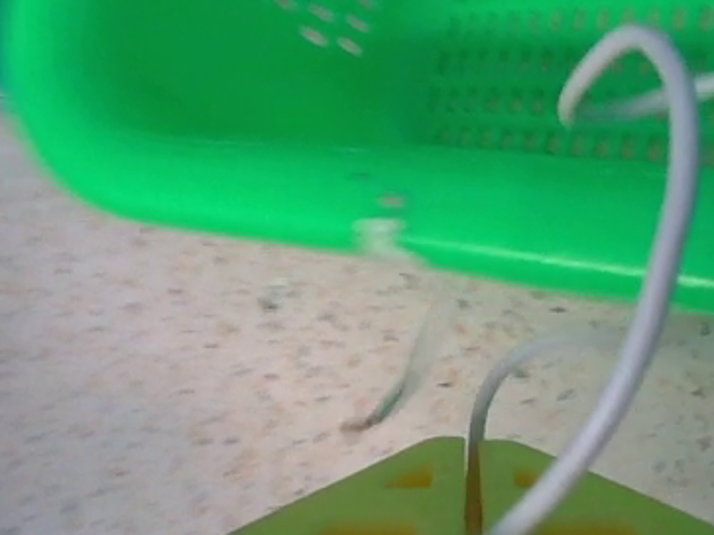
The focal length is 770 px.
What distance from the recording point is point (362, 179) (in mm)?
99

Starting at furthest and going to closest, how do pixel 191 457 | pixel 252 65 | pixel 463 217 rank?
1. pixel 191 457
2. pixel 252 65
3. pixel 463 217

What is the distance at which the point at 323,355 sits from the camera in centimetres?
21.7

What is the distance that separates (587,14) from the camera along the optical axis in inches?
7.64

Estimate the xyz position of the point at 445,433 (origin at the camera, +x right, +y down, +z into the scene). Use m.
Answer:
(0.022, 0.040, 0.190)

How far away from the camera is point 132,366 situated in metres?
0.256

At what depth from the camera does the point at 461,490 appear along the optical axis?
0.078 metres

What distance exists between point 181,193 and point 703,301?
0.075 metres

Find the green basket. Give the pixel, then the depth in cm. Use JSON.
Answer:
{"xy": [229, 170], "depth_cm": 11.4}

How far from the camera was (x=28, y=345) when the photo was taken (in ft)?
0.941

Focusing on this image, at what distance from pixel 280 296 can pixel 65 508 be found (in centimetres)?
9.4

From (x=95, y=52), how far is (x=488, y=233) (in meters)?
0.104

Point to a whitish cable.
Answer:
(689, 191)

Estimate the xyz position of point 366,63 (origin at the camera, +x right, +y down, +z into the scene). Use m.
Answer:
(0.003, -0.058, 0.217)

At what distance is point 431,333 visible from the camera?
19.9 centimetres

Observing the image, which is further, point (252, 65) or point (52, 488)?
point (52, 488)

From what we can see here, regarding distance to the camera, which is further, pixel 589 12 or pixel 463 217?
pixel 589 12

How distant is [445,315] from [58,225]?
0.547ft

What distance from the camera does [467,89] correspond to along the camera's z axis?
209mm
